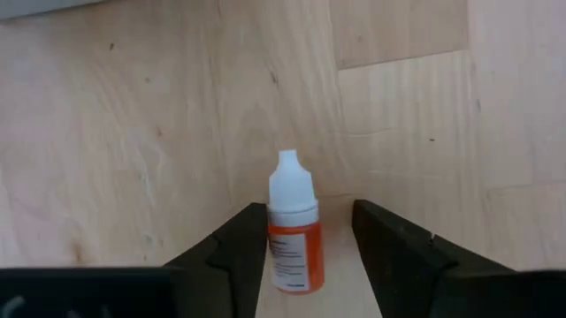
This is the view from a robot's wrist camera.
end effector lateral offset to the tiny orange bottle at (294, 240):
left 0.8cm
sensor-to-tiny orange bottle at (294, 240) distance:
8.9cm
